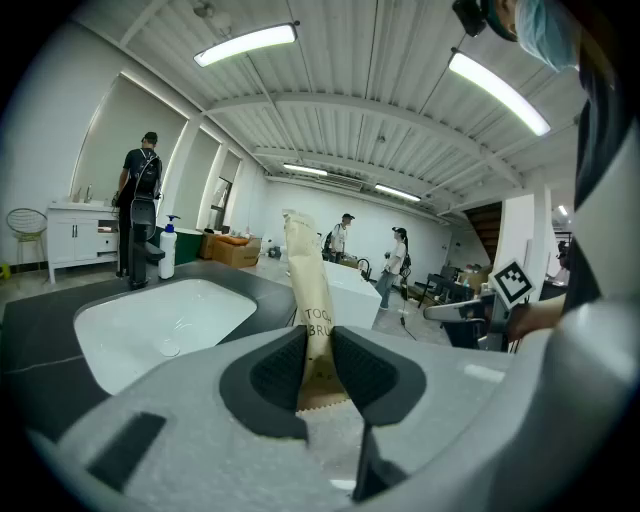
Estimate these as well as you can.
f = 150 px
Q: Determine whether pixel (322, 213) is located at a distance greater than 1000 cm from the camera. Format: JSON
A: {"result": false}
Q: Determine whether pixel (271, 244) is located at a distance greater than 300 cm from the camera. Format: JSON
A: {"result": true}
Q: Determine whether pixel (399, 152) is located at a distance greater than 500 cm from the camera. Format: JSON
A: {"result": false}
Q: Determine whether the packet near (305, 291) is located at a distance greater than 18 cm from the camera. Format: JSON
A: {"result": false}
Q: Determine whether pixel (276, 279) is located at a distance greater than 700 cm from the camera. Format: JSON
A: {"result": false}
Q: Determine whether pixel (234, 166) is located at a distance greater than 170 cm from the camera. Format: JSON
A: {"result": true}
